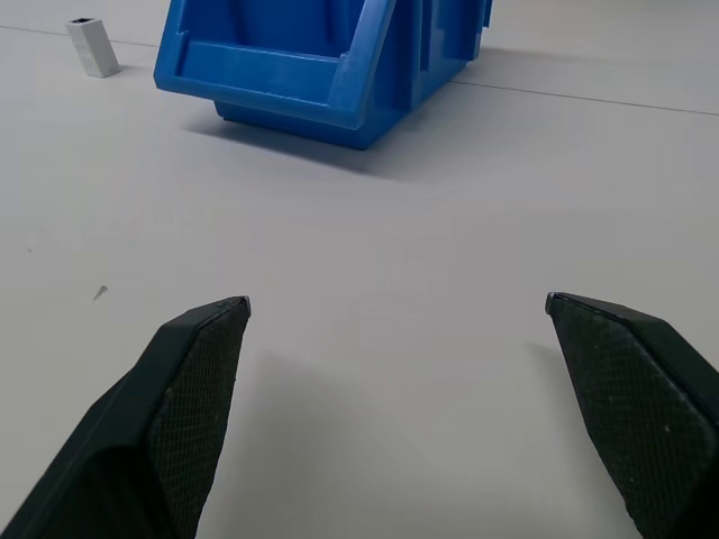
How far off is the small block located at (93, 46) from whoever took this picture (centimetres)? 30 centimetres
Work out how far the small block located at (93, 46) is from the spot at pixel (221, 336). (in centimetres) 32 centimetres
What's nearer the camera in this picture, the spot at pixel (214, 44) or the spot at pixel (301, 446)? The spot at pixel (301, 446)
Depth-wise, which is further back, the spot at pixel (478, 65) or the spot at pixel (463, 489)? The spot at pixel (478, 65)
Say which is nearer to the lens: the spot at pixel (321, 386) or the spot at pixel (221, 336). The spot at pixel (221, 336)
